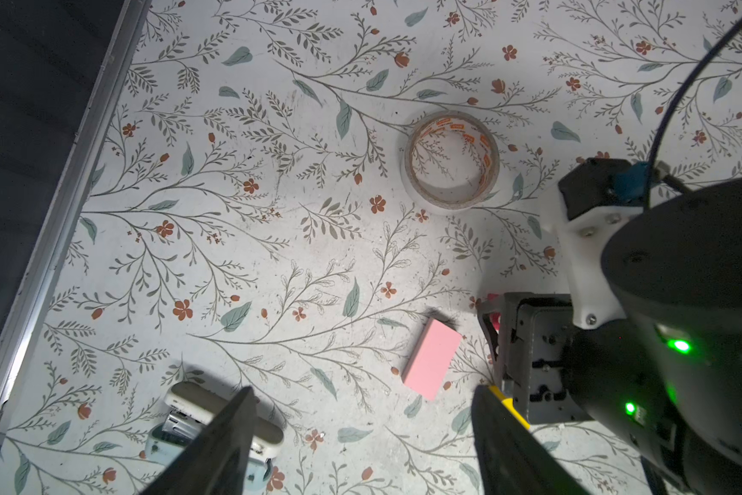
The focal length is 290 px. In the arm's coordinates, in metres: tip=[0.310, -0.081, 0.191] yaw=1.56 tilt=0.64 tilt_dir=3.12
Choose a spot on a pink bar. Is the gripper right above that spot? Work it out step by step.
Pink bar: pixel (432, 359)
Where the gripper would land: (359, 333)
Error right in the picture: about 0.064 m
Error up in the picture: about -0.020 m
Picture right, in the arm's axes = (cos(yaw), sin(yaw)) = (cos(1.56), sin(1.56)) = (0.011, 1.000)
Picture up, in the arm's axes = (-sin(yaw), cos(yaw)) = (-1.000, 0.011)
Move = error right * picture right + error up * picture up = 0.064 * (0.011, 1.000) + (-0.020) * (-1.000, 0.011) = (0.021, 0.064) m
Target = tip + move = (0.310, -0.081) + (0.021, 0.064) = (0.331, -0.017) m
Length of the move = sqrt(0.021^2 + 0.064^2) = 0.067 m
Lined up (within 0.02 m)? 0.067 >= 0.02, so no
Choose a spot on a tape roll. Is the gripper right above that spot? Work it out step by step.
Tape roll: pixel (449, 204)
Where the gripper would land: (359, 333)
Error right in the picture: about 0.084 m
Error up in the picture: about 0.108 m
Picture right, in the arm's axes = (cos(yaw), sin(yaw)) = (cos(1.56), sin(1.56)) = (0.011, 1.000)
Picture up, in the arm's axes = (-sin(yaw), cos(yaw)) = (-1.000, 0.011)
Move = error right * picture right + error up * picture up = 0.084 * (0.011, 1.000) + 0.108 * (-1.000, 0.011) = (-0.107, 0.085) m
Target = tip + move = (0.310, -0.081) + (-0.107, 0.085) = (0.203, 0.004) m
Length of the move = sqrt((-0.107)^2 + 0.085^2) = 0.137 m
Lined up (within 0.02 m)? 0.137 >= 0.02, so no
